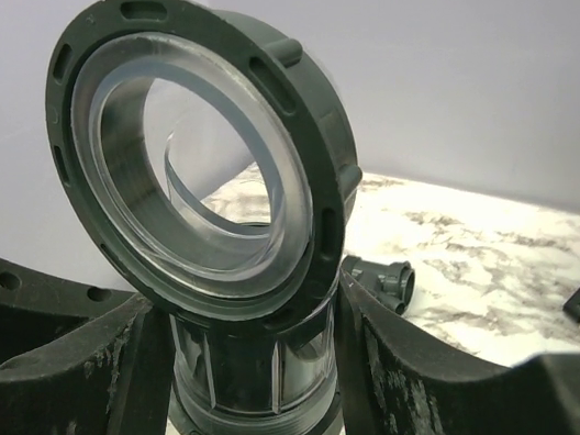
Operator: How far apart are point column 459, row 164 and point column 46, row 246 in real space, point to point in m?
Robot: about 0.654 m
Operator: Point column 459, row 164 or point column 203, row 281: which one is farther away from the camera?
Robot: point column 459, row 164
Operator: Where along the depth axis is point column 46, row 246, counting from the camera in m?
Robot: about 0.599 m
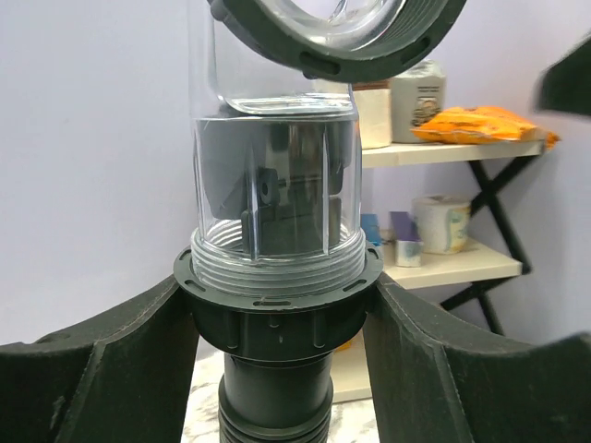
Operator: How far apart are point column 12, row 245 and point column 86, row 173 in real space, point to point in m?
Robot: about 0.149 m
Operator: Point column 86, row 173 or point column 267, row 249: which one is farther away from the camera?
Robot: point column 86, row 173
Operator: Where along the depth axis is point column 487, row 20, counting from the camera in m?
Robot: about 0.672 m
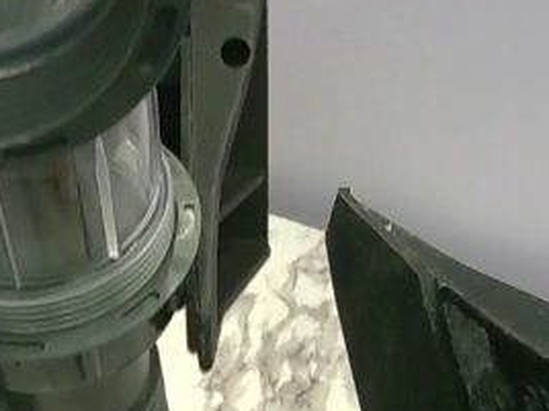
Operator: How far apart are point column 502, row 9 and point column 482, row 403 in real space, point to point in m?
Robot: about 0.637 m
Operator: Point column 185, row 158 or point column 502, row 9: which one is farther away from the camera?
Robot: point column 502, row 9
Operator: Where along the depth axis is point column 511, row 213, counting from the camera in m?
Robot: about 0.806 m
